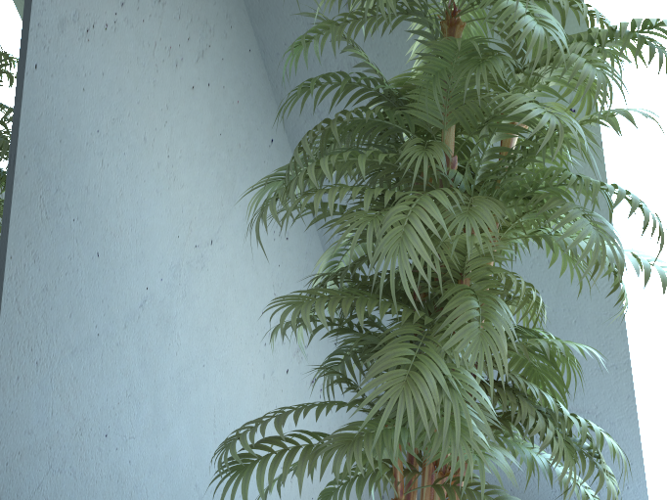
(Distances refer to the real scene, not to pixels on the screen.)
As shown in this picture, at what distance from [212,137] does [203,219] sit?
0.26 m

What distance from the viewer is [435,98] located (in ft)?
5.78

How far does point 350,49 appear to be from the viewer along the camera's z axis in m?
2.03

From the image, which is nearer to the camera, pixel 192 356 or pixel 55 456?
pixel 55 456

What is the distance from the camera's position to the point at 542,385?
1.98m

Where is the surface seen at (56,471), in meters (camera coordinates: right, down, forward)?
(-0.75, 0.60, 2.34)

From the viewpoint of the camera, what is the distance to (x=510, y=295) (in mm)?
2166

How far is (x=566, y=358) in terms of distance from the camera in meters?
1.97

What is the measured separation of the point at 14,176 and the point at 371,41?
3.75 ft

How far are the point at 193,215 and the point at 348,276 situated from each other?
0.90 metres

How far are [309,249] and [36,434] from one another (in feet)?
4.18

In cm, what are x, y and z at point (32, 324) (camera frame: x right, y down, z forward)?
(-78, 19, 225)

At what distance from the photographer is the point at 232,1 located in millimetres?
2809

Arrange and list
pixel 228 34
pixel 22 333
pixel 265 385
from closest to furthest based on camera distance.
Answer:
pixel 22 333, pixel 228 34, pixel 265 385

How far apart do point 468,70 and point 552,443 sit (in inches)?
30.8

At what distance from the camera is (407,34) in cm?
260

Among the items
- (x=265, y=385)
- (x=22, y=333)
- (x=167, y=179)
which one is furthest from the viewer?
(x=265, y=385)

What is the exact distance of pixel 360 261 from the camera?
185 cm

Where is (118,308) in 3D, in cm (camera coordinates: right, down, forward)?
(-62, 17, 249)

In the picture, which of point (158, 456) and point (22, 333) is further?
point (158, 456)

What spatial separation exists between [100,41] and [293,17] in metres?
0.67

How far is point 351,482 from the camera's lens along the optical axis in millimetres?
1827
